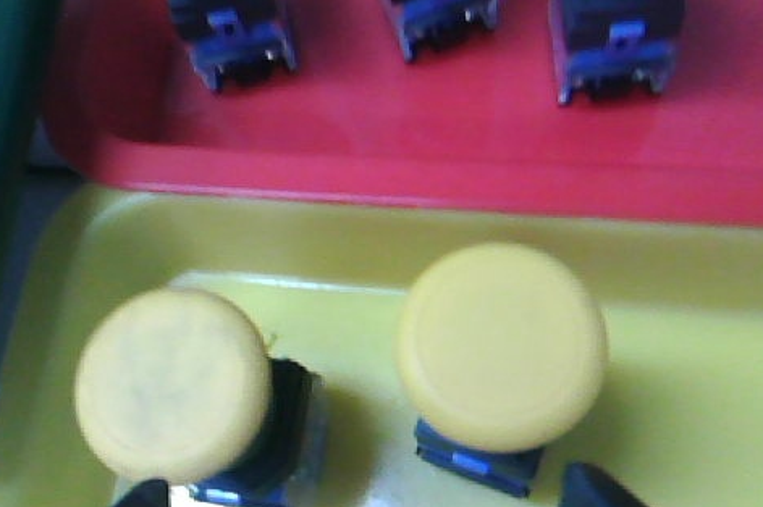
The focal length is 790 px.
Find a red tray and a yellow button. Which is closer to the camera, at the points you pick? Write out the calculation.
Red tray: at (762, 133), depth ≈ 22.8 cm
Yellow button: at (503, 330), depth ≈ 14.4 cm
Depths: 14.4 < 22.8
Closer to the camera: yellow button
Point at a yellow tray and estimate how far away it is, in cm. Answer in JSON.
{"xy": [737, 414], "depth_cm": 20.9}
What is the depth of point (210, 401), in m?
0.148
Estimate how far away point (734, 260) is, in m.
0.199
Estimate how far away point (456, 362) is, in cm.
14.4
